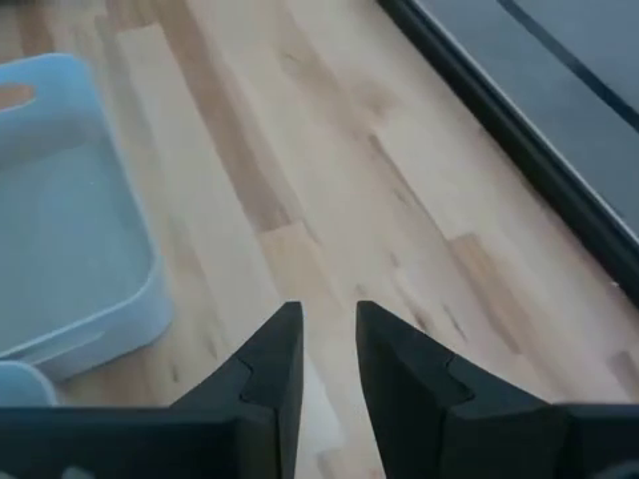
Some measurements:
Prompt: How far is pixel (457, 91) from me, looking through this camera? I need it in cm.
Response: I'd say 40.8 cm.

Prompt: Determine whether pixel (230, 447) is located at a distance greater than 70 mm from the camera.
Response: nope

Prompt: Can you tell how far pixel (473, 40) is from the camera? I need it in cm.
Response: I'd estimate 188.9 cm.

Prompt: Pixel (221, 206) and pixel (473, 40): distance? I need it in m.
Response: It comes to 1.911 m.

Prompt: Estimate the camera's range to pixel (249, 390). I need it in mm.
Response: Looks like 62 mm.

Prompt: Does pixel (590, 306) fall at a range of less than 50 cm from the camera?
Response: yep

